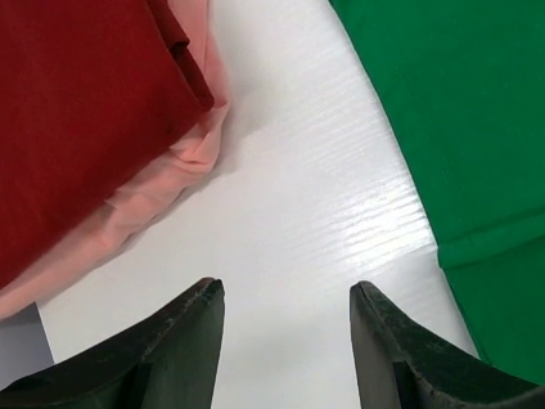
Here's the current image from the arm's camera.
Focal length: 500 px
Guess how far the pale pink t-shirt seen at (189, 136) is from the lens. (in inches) approx. 10.3 in
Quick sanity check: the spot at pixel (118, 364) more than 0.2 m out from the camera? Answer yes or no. no
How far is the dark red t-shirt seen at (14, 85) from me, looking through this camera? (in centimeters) approx. 27.7 cm
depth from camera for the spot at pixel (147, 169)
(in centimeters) approx. 27.2 cm
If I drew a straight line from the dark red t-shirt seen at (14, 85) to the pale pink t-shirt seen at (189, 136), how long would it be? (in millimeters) approx. 100 mm
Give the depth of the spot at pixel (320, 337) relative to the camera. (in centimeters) approx. 26.0 cm
